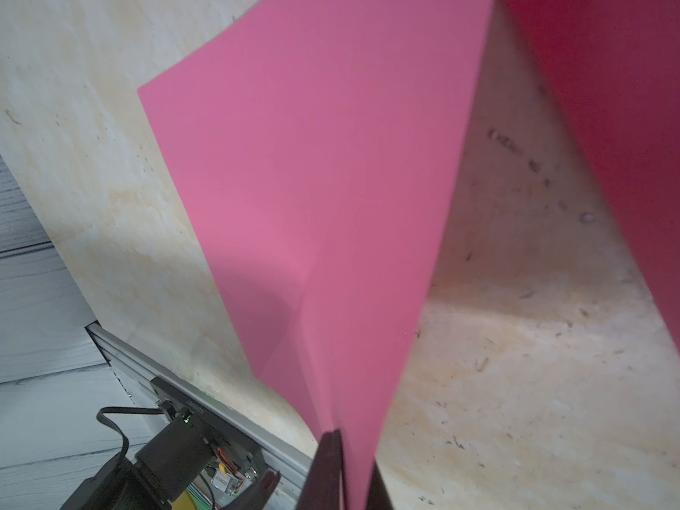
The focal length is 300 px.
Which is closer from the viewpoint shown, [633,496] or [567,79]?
[567,79]

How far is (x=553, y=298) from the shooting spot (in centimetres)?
8.9

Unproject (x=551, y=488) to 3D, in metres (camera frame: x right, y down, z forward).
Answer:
(0.090, 0.092, 0.119)

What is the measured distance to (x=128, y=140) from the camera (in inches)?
7.45

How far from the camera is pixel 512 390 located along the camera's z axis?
0.363ft

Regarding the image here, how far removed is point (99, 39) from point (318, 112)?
14.3cm

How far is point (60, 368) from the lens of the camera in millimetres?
478

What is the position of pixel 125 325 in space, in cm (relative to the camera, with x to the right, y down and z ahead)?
(-27.8, 8.6, 38.6)

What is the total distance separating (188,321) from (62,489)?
0.614 meters

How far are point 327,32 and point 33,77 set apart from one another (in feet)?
0.860

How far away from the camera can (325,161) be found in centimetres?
11.3

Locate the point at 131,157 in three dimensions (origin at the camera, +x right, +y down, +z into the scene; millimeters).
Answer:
(-134, -58, 195)

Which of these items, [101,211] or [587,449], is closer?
[587,449]

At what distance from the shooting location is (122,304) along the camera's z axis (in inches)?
14.02

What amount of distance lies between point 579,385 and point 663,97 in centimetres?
8.0

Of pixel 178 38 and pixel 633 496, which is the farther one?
pixel 178 38

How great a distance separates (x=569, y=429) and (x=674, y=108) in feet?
0.323

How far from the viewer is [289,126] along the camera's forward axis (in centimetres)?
11.5

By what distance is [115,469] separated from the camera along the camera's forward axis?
0.903 ft

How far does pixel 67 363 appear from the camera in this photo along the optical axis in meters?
0.480

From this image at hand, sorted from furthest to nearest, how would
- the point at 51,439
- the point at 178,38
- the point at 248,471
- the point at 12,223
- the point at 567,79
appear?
1. the point at 51,439
2. the point at 12,223
3. the point at 248,471
4. the point at 178,38
5. the point at 567,79

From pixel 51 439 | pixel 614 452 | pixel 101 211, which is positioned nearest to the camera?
pixel 614 452

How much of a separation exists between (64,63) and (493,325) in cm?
27.8
